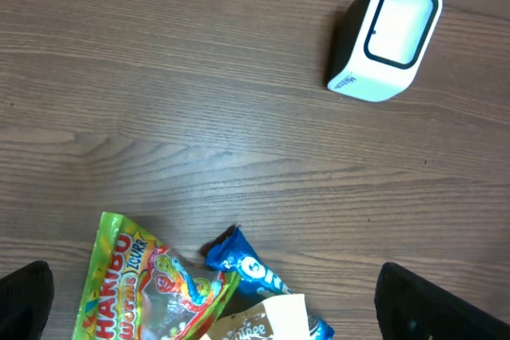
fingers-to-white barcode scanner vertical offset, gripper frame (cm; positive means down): -6.8
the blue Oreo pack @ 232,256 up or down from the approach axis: down
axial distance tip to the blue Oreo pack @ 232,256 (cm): 20.0
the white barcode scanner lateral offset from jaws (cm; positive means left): -20.5
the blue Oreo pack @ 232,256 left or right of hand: right
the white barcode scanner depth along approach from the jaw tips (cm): 31.6
